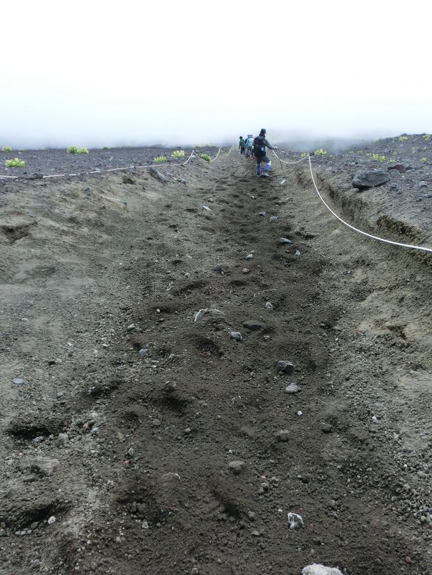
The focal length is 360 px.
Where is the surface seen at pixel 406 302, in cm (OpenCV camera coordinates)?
(232, 18, 443)

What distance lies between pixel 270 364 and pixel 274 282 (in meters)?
2.10

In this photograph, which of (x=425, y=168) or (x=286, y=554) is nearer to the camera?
(x=286, y=554)

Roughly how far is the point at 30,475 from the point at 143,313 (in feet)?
8.47

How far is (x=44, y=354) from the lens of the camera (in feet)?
13.6

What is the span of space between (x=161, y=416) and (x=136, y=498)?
0.81m

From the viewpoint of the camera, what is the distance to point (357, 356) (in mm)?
4086

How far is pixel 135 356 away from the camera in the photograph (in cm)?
429

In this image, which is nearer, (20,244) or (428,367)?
(428,367)

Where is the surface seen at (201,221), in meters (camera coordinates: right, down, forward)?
(-0.35, -1.62, 8.94)

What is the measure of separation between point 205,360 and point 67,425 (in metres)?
1.53

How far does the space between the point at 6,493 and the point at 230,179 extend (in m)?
13.7

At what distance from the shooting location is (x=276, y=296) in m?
5.44

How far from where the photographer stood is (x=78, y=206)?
786 centimetres

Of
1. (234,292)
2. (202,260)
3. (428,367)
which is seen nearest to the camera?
(428,367)

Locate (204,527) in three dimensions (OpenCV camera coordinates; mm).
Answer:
(-80, 1654, 2508)

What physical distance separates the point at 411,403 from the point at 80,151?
19.9 m

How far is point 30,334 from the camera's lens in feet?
14.4

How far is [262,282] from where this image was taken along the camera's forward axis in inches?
233

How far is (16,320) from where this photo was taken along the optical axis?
4574 mm

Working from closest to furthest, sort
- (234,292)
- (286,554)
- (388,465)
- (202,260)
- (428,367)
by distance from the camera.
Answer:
(286,554) < (388,465) < (428,367) < (234,292) < (202,260)

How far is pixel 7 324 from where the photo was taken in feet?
14.7

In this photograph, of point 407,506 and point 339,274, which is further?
point 339,274
